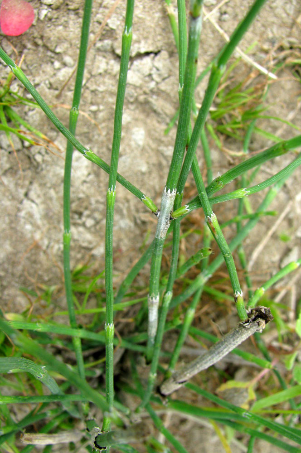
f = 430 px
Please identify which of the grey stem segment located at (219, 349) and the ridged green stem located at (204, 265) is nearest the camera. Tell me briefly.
It looks like the grey stem segment is nearer.

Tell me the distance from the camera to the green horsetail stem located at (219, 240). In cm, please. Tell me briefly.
I'd say 15.5 cm.

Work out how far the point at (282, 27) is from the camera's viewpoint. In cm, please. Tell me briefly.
About 24.5 cm.

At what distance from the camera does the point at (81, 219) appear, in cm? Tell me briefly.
The depth is 23.7 cm.

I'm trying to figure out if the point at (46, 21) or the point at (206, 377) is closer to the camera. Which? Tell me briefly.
The point at (46, 21) is closer to the camera.

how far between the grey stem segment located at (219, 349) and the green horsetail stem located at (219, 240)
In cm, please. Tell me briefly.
Close to 4.9 cm.

